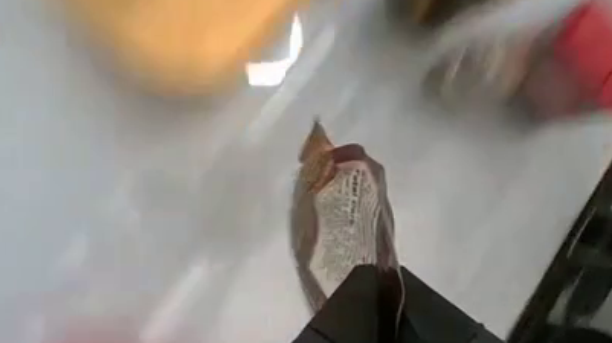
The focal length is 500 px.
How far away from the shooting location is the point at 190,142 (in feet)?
0.974

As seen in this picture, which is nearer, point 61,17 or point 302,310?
point 61,17

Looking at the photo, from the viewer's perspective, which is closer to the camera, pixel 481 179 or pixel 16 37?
pixel 16 37

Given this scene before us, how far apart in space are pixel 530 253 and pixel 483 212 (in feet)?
0.177

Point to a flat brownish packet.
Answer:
[338,215]

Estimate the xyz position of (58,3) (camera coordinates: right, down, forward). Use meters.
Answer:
(-0.133, -0.090, 0.281)

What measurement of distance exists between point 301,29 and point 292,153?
0.256ft

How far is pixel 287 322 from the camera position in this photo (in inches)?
12.15

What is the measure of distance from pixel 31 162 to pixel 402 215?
0.732 feet

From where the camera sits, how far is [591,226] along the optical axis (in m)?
0.360

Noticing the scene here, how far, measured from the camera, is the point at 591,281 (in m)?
0.336

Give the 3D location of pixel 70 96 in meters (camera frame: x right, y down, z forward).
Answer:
(-0.128, -0.040, 0.281)

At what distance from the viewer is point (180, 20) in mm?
295

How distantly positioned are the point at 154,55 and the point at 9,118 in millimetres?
82

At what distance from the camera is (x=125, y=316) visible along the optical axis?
0.930 feet

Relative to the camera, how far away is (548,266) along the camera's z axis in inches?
14.37

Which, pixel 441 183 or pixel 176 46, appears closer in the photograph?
pixel 176 46

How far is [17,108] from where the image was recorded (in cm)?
27.4
